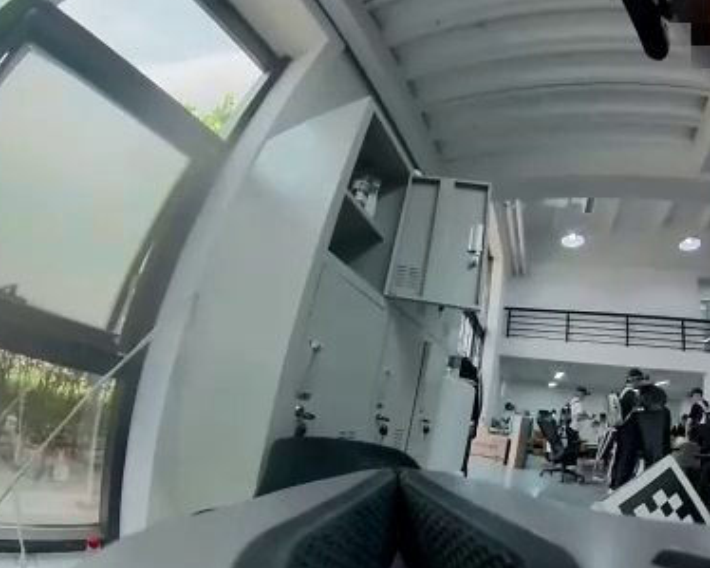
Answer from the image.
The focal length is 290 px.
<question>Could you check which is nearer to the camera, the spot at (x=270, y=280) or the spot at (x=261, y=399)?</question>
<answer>the spot at (x=261, y=399)</answer>
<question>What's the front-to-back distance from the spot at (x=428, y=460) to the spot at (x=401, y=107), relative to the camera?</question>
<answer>59.0 cm</answer>
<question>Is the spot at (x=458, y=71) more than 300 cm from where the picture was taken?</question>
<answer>nope</answer>
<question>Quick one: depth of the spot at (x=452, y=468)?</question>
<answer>127.0 cm</answer>
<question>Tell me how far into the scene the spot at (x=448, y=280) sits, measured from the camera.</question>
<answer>75.5 cm</answer>
